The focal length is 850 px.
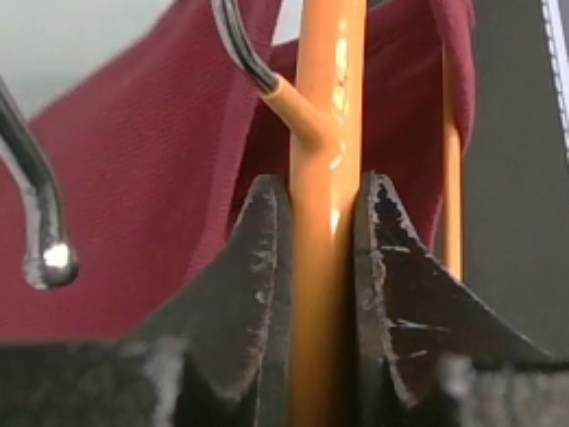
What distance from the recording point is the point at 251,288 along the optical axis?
0.097m

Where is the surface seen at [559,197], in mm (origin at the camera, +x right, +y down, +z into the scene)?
(138, -8, 422)

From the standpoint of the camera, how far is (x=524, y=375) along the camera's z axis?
0.035m

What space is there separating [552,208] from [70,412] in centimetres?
40.9

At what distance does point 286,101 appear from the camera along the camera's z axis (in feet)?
0.449

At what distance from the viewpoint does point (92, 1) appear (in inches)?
16.94

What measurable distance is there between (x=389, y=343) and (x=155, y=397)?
1.86 inches

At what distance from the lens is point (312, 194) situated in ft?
0.419

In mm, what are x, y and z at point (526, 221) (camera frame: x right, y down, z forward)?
(119, 3, 415)

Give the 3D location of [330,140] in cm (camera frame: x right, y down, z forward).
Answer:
(0.7, -1.2, 13.4)

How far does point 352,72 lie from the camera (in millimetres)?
143

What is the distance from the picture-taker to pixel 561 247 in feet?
1.354

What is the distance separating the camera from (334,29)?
144 millimetres

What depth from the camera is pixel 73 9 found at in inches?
16.80
